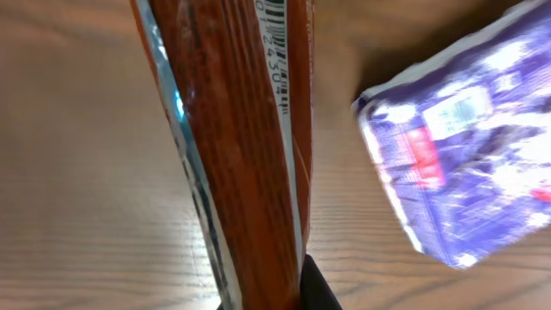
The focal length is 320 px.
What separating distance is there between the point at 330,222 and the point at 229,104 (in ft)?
0.642

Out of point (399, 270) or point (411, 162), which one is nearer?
point (411, 162)

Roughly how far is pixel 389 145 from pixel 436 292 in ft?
0.561

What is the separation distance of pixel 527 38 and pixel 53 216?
0.309m

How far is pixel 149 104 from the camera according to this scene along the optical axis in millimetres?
204

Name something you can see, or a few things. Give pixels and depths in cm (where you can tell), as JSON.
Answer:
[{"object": "printed black barcode", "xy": [275, 23]}, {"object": "narrow orange-red foil snack packet", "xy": [246, 160], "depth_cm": 6.5}]

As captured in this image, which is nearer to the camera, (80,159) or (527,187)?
(527,187)

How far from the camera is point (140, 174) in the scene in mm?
216

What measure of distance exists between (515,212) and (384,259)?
0.102 metres

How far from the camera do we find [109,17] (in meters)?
0.189

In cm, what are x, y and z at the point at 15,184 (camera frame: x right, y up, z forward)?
(-17.1, -1.9, 20.7)

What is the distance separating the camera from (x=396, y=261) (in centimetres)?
25.9

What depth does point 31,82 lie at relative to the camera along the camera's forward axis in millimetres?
193

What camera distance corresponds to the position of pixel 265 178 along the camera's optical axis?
0.068m

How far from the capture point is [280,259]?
2.62 inches

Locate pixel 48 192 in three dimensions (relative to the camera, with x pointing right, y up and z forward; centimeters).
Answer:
(-15.2, -2.5, 21.1)

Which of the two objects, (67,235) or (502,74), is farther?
(67,235)

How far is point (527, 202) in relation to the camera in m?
0.186
